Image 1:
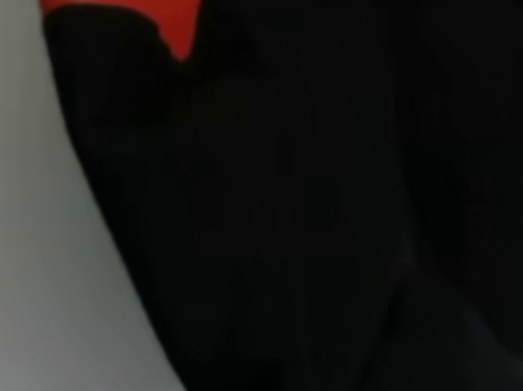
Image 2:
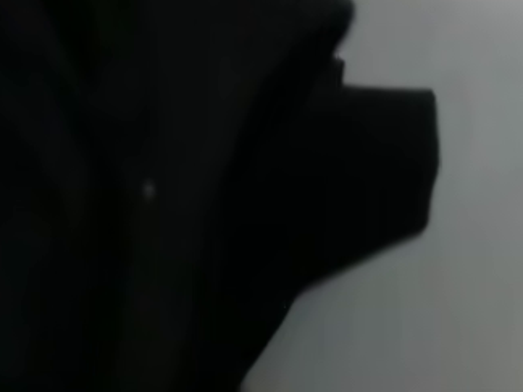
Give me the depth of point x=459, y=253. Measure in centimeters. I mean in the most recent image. 18.4 cm.
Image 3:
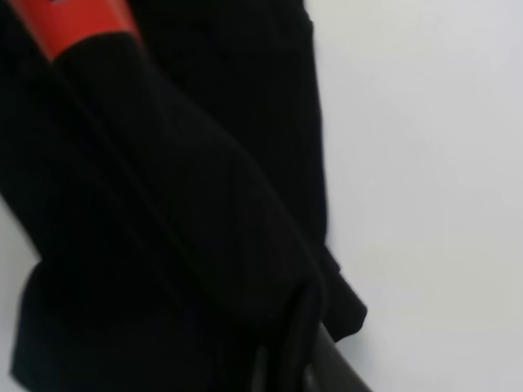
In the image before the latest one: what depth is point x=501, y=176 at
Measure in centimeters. 18.2 cm.
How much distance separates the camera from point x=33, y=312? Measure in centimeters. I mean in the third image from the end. 27.9 cm.
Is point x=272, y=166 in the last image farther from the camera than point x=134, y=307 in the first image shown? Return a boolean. False
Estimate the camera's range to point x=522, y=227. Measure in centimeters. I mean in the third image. 28.1 cm.
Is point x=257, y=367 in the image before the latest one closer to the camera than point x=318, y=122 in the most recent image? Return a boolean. True
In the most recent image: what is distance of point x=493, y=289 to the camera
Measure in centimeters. 27.8 cm.
